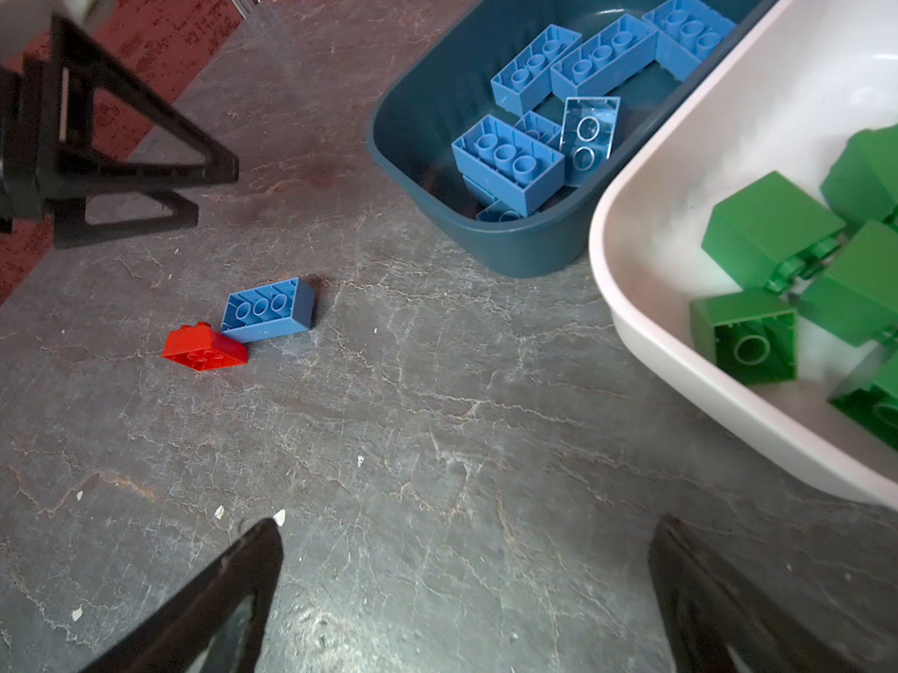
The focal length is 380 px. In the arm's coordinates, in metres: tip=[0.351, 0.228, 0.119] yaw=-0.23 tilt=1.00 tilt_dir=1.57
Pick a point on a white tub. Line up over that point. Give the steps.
White tub: at (827, 68)
Spot straight below the gripper: (529, 543)
Offset right in the picture ≈ 0.196 m
Offset up in the picture ≈ 0.224 m
Picture right, in the arm's axes = (cos(yaw), sin(yaw)) = (cos(-0.23), sin(-0.23)) = (0.974, -0.228)
Picture up, in the arm's axes = (-sin(yaw), cos(yaw)) = (0.228, 0.974)
Move = offset right · picture right + offset up · picture up = 0.196 · (0.974, -0.228) + 0.224 · (0.228, 0.974) = (0.242, 0.173) m
New position = tip + move = (0.351, 0.228) + (0.242, 0.173) = (0.593, 0.401) m
Length of the move = √(0.242² + 0.173²) = 0.297 m
Lined up to begin with (within 0.02 m)? 0.297 ≥ 0.02, so no
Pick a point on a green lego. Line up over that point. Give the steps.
Green lego: at (771, 234)
Spot straight below the gripper: (529, 543)
Offset right in the picture ≈ 0.126 m
Offset up in the picture ≈ 0.113 m
Picture right, in the arm's axes = (cos(yaw), sin(yaw)) = (cos(-0.23), sin(-0.23)) = (0.974, -0.228)
Picture up, in the arm's axes = (-sin(yaw), cos(yaw)) = (0.228, 0.974)
Move = offset right · picture right + offset up · picture up = 0.126 · (0.974, -0.228) + 0.113 · (0.228, 0.974) = (0.148, 0.081) m
New position = tip + move = (0.351, 0.228) + (0.148, 0.081) = (0.499, 0.309) m
Length of the move = √(0.148² + 0.081²) = 0.169 m
Lined up to begin with (within 0.02 m)? 0.169 ≥ 0.02, so no
